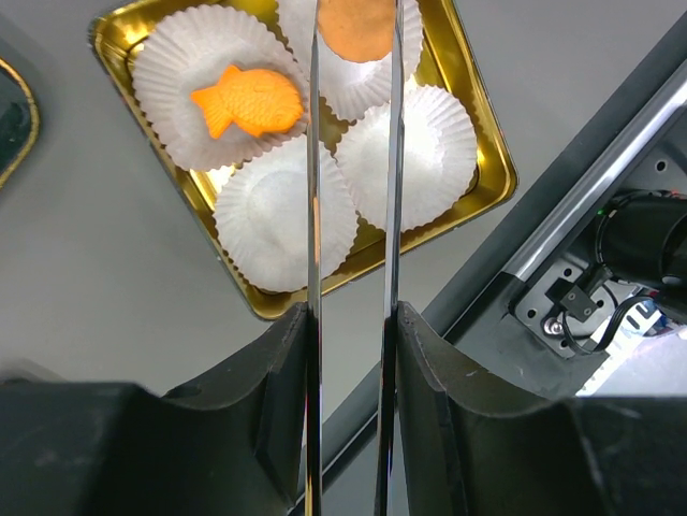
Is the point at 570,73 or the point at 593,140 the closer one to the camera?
the point at 570,73

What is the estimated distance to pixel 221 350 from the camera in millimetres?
288

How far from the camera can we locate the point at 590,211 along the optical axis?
30.6 cm

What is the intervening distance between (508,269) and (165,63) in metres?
0.27

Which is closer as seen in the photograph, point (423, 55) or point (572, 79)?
point (423, 55)

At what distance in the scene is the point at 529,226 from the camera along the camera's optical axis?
1.058 ft

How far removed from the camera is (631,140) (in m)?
0.30

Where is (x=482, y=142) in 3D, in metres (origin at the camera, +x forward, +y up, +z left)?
(0.256, 0.071, -0.082)

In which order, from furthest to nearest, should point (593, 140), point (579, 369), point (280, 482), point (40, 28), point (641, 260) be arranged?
point (579, 369), point (593, 140), point (641, 260), point (40, 28), point (280, 482)

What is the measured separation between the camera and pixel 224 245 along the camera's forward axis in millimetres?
239

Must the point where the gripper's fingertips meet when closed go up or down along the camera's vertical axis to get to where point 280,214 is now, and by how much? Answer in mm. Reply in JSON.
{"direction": "up", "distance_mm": 47}

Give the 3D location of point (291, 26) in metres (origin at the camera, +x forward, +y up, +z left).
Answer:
(0.230, 0.128, 0.032)

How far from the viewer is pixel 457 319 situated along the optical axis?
33.1 cm

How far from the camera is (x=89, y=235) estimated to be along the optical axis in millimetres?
256

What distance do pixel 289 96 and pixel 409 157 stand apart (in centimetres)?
8.4

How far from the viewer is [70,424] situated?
3.2cm

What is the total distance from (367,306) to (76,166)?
0.20m

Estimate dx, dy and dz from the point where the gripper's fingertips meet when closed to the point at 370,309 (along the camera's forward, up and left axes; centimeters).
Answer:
(15.0, -1.7, -1.5)

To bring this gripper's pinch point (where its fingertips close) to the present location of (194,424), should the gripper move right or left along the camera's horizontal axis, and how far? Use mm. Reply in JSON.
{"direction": "left", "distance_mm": 17}

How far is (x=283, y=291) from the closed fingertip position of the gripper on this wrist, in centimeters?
12.8

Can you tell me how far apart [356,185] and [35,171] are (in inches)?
7.41

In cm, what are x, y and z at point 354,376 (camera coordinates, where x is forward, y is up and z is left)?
(31.0, -8.7, -0.4)

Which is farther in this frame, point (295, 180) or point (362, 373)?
point (362, 373)

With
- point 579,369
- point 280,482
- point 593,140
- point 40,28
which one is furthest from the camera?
point 579,369

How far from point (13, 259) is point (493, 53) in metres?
0.33

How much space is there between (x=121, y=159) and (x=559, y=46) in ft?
0.96

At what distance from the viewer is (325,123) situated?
0.798 feet
